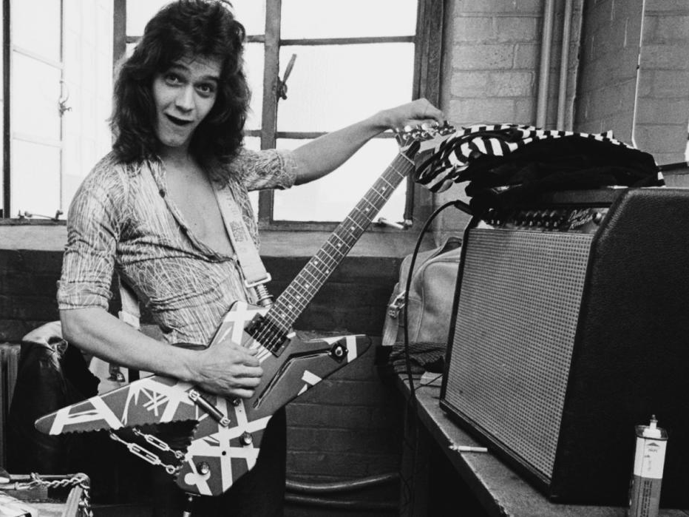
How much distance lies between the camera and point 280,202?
2366 mm

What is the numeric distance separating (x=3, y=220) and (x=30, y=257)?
335 mm

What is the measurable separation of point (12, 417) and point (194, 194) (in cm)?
83

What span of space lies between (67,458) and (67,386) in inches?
8.0

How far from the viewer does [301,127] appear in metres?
2.33

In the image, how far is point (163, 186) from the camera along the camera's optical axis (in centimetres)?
131

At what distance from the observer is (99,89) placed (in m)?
2.83

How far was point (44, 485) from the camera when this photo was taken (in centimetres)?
98

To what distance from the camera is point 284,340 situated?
1.33m

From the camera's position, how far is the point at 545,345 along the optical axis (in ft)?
2.64

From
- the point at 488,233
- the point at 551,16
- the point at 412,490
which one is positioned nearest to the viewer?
the point at 488,233

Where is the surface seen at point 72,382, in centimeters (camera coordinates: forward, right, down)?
(162, -82, 37)

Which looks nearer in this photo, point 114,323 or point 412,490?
point 114,323

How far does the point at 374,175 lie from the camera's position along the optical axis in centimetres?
232

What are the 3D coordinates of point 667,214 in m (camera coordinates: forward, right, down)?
(0.72, 0.41, -0.06)

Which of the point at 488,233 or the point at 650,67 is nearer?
the point at 488,233

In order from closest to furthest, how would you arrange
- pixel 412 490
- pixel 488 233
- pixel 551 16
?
pixel 488 233 → pixel 412 490 → pixel 551 16

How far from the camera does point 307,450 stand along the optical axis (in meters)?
2.21

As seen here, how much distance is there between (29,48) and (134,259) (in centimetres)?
172

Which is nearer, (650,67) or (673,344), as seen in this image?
(673,344)

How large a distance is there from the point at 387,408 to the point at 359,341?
3.03 feet

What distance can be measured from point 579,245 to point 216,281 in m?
0.87

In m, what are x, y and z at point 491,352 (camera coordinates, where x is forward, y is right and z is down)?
(0.96, 0.26, 0.16)
